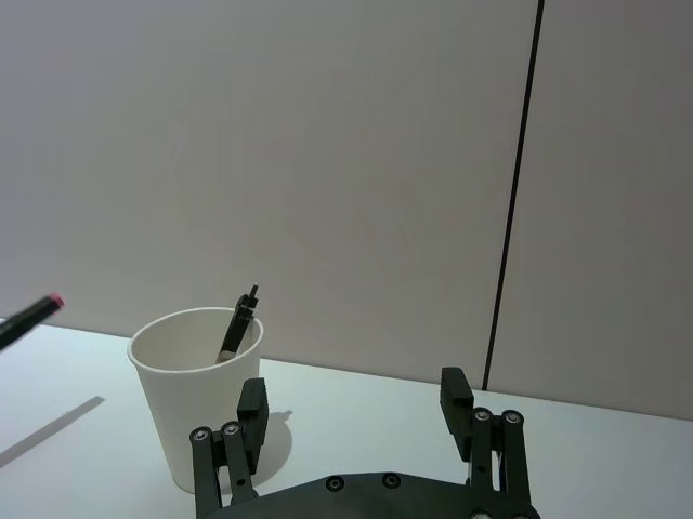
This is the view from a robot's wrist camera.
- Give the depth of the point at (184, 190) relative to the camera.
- 430 millimetres
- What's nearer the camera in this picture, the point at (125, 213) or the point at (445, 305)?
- The point at (445, 305)
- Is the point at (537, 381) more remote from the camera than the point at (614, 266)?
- Yes
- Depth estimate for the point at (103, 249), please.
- 484 millimetres
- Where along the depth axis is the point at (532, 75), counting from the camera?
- 315 millimetres
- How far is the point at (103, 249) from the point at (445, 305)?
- 383 millimetres
